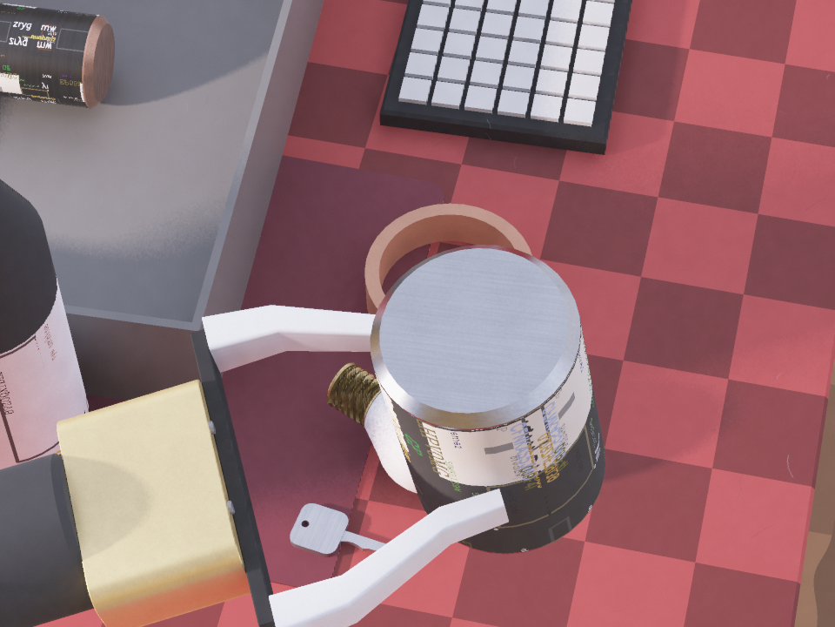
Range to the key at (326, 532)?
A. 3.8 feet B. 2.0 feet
A. 3.8 feet
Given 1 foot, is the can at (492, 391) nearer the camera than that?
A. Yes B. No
B. No
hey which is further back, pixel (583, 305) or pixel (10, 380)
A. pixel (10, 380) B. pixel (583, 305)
B. pixel (583, 305)
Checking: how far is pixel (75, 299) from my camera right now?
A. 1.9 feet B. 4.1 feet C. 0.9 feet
B. 4.1 feet
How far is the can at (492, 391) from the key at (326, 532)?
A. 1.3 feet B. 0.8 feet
A. 1.3 feet
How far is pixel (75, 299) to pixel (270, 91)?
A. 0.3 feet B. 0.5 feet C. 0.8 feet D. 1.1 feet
B. 0.5 feet
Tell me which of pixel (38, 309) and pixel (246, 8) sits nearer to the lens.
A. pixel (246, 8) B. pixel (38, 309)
B. pixel (38, 309)
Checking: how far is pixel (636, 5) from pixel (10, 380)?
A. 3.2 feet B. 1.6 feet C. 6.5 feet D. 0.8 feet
B. 1.6 feet
